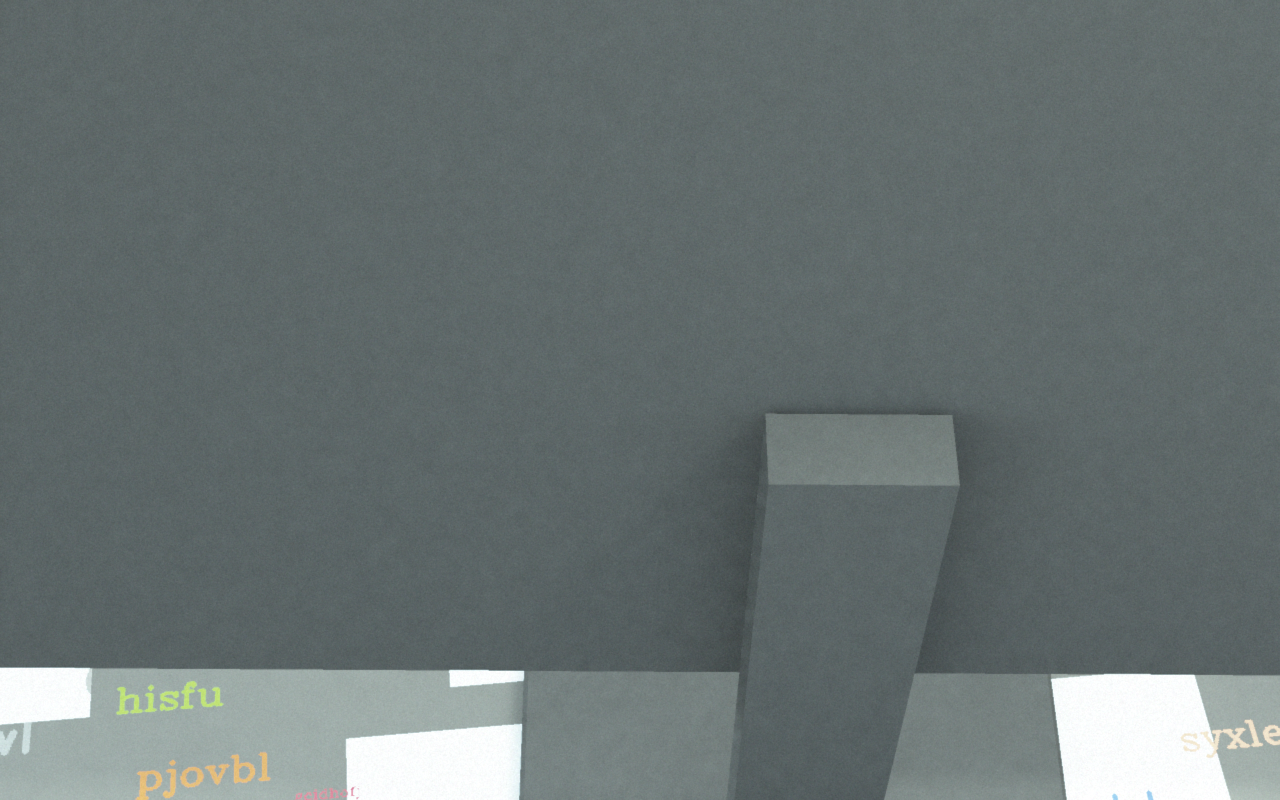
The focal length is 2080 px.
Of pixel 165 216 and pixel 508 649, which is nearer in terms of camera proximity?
pixel 165 216

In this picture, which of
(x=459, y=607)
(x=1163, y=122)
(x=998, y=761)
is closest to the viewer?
(x=1163, y=122)

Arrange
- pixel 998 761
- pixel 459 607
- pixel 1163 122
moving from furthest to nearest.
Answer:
pixel 998 761 > pixel 459 607 > pixel 1163 122

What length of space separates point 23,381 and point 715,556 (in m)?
0.224

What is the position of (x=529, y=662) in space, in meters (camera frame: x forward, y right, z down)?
(0.737, -0.039, 0.093)

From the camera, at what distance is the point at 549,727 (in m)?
0.851

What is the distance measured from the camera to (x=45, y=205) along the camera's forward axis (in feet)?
1.775

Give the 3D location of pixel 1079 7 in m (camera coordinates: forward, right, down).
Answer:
(0.485, 0.102, -0.091)

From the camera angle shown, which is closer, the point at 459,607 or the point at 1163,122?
the point at 1163,122

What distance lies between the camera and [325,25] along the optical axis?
0.490m

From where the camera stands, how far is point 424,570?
27.04 inches

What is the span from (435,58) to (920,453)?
194 millimetres

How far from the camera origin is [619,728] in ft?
2.793

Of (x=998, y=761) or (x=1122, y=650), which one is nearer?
(x=1122, y=650)

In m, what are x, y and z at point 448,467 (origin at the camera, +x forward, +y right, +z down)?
(0.638, -0.059, 0.021)

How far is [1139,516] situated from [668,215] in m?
0.208

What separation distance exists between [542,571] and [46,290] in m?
0.196

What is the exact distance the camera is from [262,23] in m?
0.489

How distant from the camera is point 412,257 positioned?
558 millimetres

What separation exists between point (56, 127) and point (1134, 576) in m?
0.375

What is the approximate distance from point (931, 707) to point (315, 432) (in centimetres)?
34.1

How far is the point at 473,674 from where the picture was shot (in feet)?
2.876

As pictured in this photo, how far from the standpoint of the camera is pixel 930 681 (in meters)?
0.866
